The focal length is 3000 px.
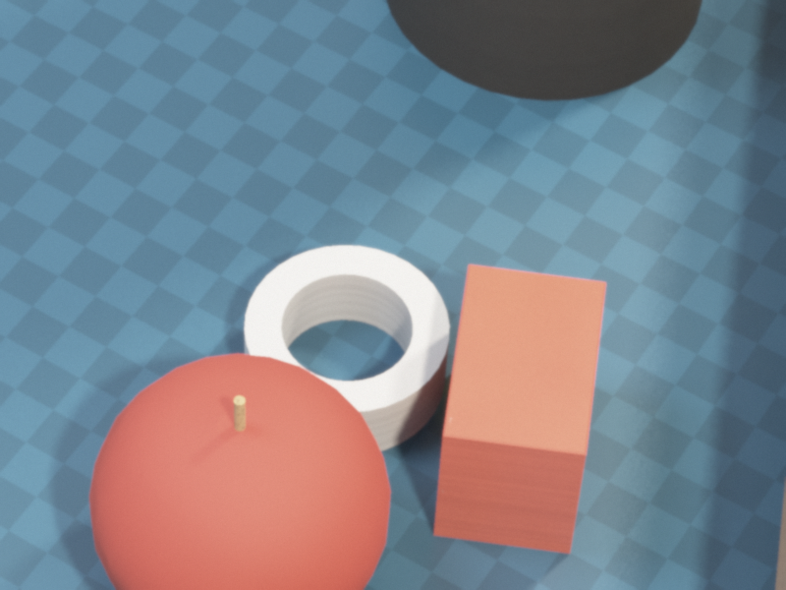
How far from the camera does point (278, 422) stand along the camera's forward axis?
2.150ft

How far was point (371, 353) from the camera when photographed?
0.743 m

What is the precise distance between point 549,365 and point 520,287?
0.023 m

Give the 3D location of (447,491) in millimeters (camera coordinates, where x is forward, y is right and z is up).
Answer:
(696, 13, -45)

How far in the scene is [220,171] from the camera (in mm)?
775

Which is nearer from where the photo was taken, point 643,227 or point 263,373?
point 263,373

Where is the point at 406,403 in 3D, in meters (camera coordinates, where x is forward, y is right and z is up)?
(0.715, 0.003, -0.026)

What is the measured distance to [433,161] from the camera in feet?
2.558

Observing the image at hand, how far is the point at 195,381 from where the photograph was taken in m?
0.665

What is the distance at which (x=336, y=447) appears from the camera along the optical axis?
65.8 cm

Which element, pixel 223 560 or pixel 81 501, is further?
pixel 81 501

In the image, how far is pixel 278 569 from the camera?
2.128 feet

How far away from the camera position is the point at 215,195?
2.528 ft

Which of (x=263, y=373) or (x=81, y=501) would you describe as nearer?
(x=263, y=373)

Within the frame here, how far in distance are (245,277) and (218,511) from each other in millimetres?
121

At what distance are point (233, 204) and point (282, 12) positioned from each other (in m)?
0.067

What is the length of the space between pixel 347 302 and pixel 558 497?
0.276 feet
